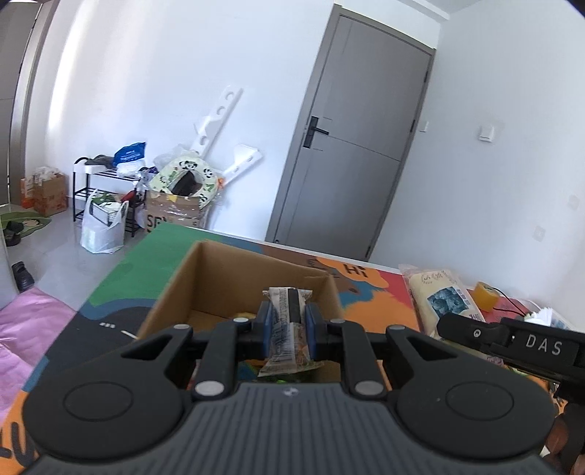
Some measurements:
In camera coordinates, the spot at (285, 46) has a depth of 1.5 m.
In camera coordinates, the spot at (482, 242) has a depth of 1.0 m.
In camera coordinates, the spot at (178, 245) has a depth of 0.5 m.
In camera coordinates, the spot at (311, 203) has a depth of 2.0 m.
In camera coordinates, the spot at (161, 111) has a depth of 1.6 m.
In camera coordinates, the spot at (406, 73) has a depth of 1.6 m.
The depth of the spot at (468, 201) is 1.2 m.
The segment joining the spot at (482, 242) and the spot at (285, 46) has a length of 1.7 m.
